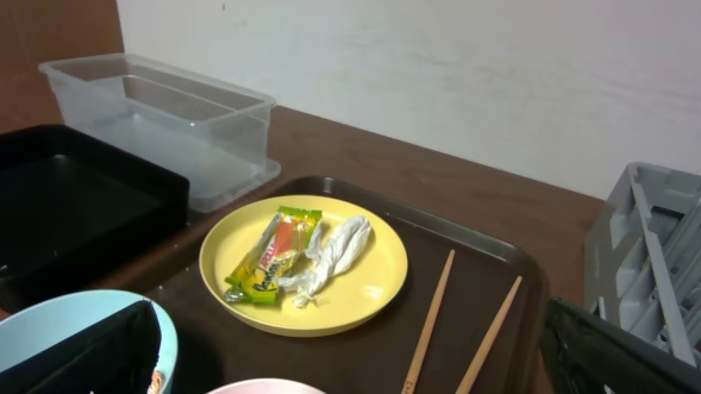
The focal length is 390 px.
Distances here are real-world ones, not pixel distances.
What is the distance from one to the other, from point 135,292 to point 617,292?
37.8 centimetres

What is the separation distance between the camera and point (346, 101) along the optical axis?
685 mm

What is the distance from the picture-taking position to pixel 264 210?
0.410m

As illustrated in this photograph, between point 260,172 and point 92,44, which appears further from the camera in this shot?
point 92,44

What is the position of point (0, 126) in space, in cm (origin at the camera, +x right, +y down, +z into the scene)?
(-51.6, -10.4, 55.1)

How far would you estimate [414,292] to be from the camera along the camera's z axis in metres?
0.347

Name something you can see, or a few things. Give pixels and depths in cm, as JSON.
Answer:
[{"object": "crumpled white scrap", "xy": [335, 252], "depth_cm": 35.5}]

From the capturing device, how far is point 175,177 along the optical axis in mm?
402

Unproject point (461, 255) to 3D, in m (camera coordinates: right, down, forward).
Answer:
(0.114, 0.060, 0.401)

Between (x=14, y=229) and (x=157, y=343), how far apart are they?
0.379 metres

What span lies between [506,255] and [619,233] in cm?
10.0

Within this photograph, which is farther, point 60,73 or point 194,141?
point 60,73

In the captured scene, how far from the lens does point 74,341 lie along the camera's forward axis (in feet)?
0.243

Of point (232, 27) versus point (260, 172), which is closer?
point (260, 172)

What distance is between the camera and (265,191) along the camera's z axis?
1.556 ft

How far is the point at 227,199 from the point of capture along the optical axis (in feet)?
1.436

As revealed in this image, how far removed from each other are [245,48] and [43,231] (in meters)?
0.512

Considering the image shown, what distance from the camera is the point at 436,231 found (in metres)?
0.430
